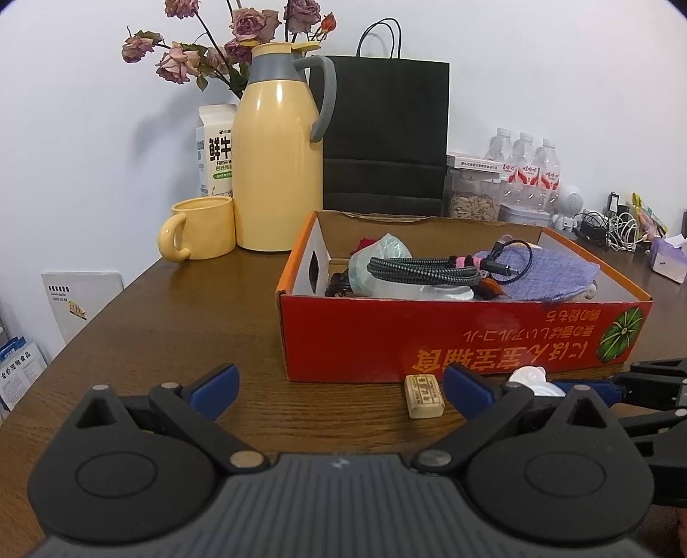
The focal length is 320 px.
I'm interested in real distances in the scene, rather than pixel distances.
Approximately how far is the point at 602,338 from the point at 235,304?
0.355 meters

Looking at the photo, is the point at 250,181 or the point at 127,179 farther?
the point at 127,179

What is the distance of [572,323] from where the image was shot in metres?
0.194

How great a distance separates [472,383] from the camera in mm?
111

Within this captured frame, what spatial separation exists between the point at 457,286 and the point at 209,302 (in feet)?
0.816

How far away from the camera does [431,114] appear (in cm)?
49.9

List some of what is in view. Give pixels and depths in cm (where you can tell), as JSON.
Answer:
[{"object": "yellow thermos jug", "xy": [279, 163], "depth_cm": 40.8}, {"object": "milk carton", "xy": [215, 148], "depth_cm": 47.0}, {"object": "tissue box", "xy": [668, 258]}, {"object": "black paper bag", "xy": [384, 133], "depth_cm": 52.5}, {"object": "small tan block", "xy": [423, 395], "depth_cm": 19.6}, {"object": "yellow mug", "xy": [200, 230], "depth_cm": 41.6}]

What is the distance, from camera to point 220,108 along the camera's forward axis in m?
0.470

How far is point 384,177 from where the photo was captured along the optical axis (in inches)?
21.84

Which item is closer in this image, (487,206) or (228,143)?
(228,143)

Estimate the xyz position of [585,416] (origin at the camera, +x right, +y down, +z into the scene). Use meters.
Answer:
(0.075, 0.040, 0.071)

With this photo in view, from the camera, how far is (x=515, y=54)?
0.513m

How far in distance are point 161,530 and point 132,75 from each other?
896 mm

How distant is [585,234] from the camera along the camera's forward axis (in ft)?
2.089

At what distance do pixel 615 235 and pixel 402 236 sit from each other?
684 mm

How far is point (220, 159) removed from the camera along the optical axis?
482 millimetres

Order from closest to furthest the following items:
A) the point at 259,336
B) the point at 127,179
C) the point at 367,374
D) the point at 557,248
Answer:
the point at 367,374 < the point at 259,336 < the point at 557,248 < the point at 127,179

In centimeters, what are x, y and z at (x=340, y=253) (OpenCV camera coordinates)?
(-0.2, -4.3, 41.4)
